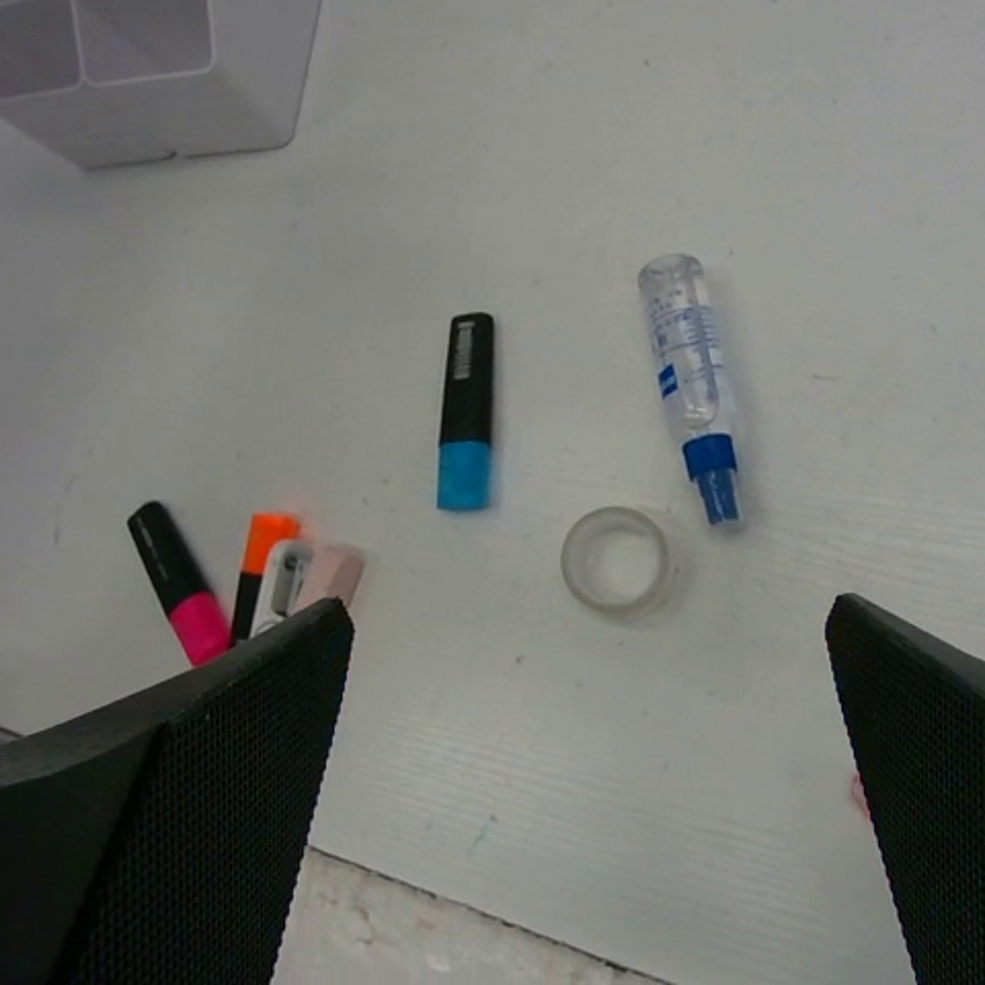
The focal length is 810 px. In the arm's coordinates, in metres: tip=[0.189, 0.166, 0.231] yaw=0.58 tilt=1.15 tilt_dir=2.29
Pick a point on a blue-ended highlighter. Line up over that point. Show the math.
Blue-ended highlighter: at (468, 370)
Spot straight below the gripper: (755, 666)
Error right in the picture ~ -0.136 m
Error up in the picture ~ 0.152 m
Picture right, in the arm's axes = (cos(yaw), sin(yaw)) = (cos(0.58), sin(0.58)) = (0.836, 0.548)
Picture up, in the arm's axes = (-sin(yaw), cos(yaw)) = (-0.548, 0.836)
Move = error right * picture right + error up * picture up = -0.136 * (0.836, 0.548) + 0.152 * (-0.548, 0.836) = (-0.197, 0.053) m
Goal = tip + move = (0.189, 0.166) + (-0.197, 0.053) = (-0.008, 0.219) m
Length of the move = sqrt((-0.197)**2 + 0.053**2) = 0.204 m
Lined up already (within 0.02 m)? 0.204 >= 0.02, so no
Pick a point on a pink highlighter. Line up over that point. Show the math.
Pink highlighter: at (191, 606)
Spot straight below the gripper: (755, 666)
Error right in the picture ~ -0.296 m
Error up in the picture ~ 0.037 m
Picture right, in the arm's axes = (cos(yaw), sin(yaw)) = (cos(0.58), sin(0.58)) = (0.836, 0.548)
Picture up, in the arm's axes = (-sin(yaw), cos(yaw)) = (-0.548, 0.836)
Move = error right * picture right + error up * picture up = -0.296 * (0.836, 0.548) + 0.037 * (-0.548, 0.836) = (-0.268, -0.131) m
Goal = tip + move = (0.189, 0.166) + (-0.268, -0.131) = (-0.079, 0.035) m
Length of the move = sqrt((-0.268)**2 + (-0.131)**2) = 0.298 m
Lined up already (within 0.02 m)? 0.298 >= 0.02, so no
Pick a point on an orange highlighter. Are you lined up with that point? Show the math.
Orange highlighter: at (267, 528)
Spot straight below the gripper: (755, 666)
Error right in the picture ~ -0.252 m
Error up in the picture ~ 0.078 m
Picture right, in the arm's axes = (cos(yaw), sin(yaw)) = (cos(0.58), sin(0.58)) = (0.836, 0.548)
Picture up, in the arm's axes = (-sin(yaw), cos(yaw)) = (-0.548, 0.836)
Move = error right * picture right + error up * picture up = -0.252 * (0.836, 0.548) + 0.078 * (-0.548, 0.836) = (-0.253, -0.073) m
Goal = tip + move = (0.189, 0.166) + (-0.253, -0.073) = (-0.064, 0.093) m
Length of the move = sqrt((-0.253)**2 + (-0.073)**2) = 0.263 m
Lined up (within 0.02 m)? 0.263 >= 0.02, so no
